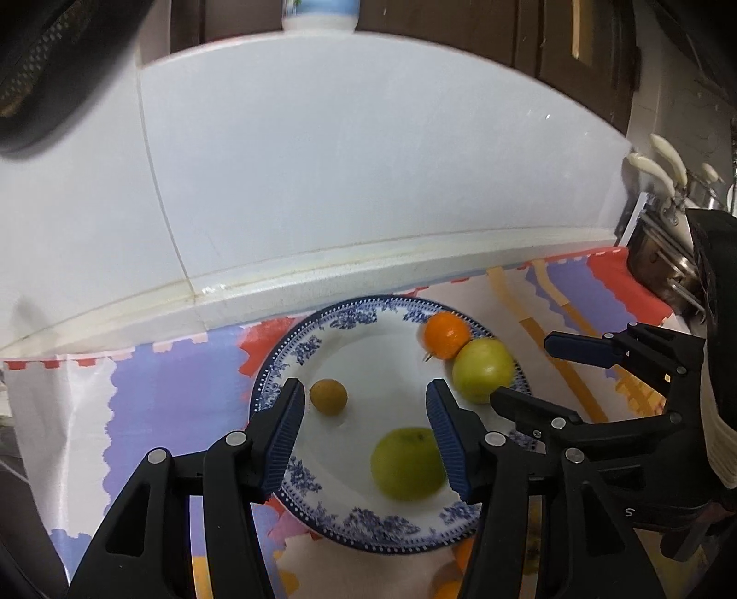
(1) Please report the distance between the lens and the spot at (x=227, y=100). (in centimeters) Format: JSON
Solution: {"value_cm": 13.2}
(2) What distance is the spot at (x=388, y=387) from the camera at? (in centimeters) Format: JSON
Solution: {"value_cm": 21.7}
(3) Identify whichever of the spot at (x=406, y=537) and the spot at (x=559, y=108) lies farther from the camera. Format: JSON
Solution: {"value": "spot at (x=559, y=108)"}
